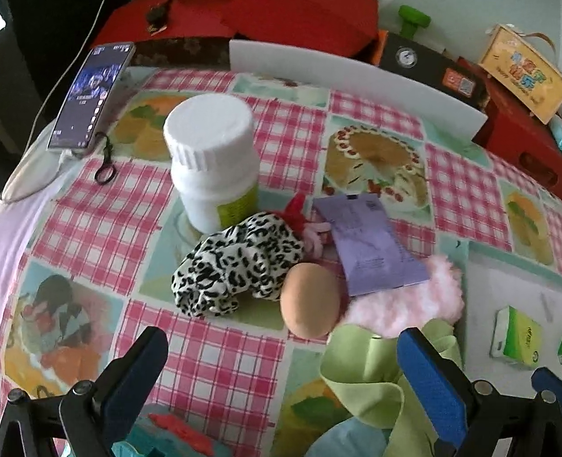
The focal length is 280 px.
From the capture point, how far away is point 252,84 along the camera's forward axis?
1.015 feet

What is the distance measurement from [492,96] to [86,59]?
2.161 feet

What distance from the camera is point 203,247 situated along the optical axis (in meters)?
0.168

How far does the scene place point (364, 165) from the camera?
0.264 meters

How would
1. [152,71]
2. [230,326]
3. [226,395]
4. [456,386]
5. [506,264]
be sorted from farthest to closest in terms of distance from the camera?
[152,71]
[506,264]
[230,326]
[226,395]
[456,386]

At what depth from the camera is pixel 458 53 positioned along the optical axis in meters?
0.457

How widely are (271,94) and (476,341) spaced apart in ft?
1.111

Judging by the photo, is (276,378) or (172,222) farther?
(172,222)

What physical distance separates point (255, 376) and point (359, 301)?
86 mm

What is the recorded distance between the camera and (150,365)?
8.3cm

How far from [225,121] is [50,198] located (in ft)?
0.742

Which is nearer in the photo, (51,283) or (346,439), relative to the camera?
(346,439)

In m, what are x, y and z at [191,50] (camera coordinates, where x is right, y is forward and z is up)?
(-0.180, 0.454, 0.367)

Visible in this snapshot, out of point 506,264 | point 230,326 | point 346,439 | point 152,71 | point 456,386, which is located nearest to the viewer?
point 456,386

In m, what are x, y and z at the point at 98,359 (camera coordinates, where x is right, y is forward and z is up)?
(-0.139, 0.156, -0.095)

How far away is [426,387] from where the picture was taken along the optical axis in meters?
0.074

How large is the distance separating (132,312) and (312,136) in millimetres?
235

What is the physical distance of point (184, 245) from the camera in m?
0.209

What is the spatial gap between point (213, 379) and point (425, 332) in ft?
0.459

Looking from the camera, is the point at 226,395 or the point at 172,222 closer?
the point at 226,395

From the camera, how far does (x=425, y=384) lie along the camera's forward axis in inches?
2.98

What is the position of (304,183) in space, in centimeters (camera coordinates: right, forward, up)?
(2.1, 24.6, 4.1)

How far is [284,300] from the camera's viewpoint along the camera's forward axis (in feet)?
0.520
